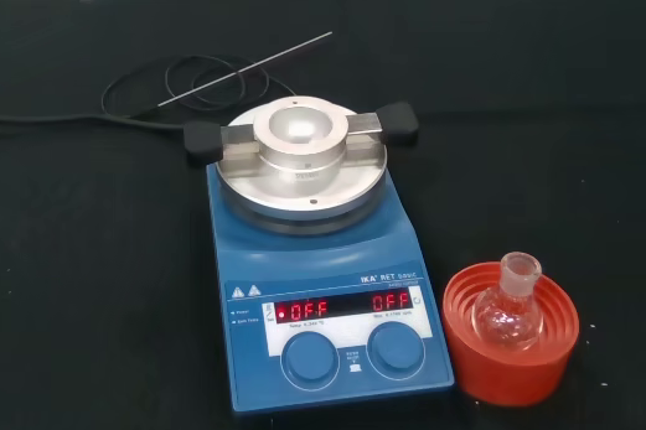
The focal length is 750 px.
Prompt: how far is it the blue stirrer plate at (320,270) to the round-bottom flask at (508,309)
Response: roughly 5.4 inches

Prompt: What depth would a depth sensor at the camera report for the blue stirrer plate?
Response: roughly 22.6 inches

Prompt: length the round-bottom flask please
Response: roughly 2.8 inches

